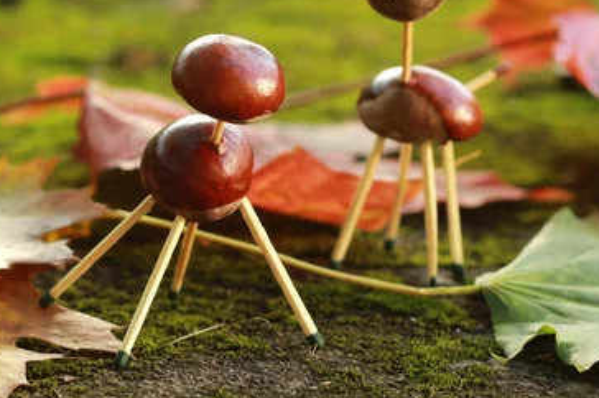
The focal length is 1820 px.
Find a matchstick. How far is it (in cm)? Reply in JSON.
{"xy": [148, 293], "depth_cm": 39.1}
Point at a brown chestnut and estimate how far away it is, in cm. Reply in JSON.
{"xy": [418, 107], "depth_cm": 42.4}
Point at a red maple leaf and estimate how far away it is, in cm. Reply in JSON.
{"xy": [278, 158], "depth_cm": 44.8}
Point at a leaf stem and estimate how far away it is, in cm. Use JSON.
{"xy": [287, 104], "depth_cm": 54.3}
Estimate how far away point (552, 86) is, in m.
0.661
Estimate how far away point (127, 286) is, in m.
0.450
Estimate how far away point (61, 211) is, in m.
0.440
